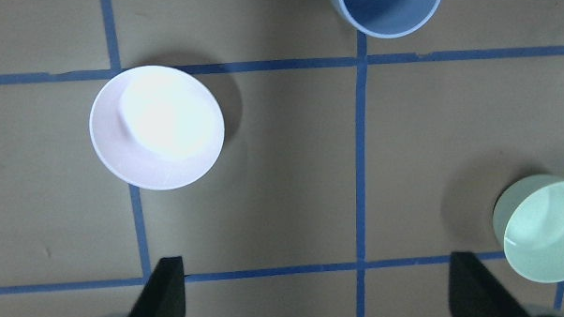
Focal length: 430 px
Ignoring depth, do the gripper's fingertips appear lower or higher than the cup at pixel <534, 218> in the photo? Lower
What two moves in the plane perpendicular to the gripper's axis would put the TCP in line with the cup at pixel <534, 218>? Right: 27.4 centimetres; down: 10.6 centimetres
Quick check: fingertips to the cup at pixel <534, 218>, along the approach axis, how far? 32.4 centimetres
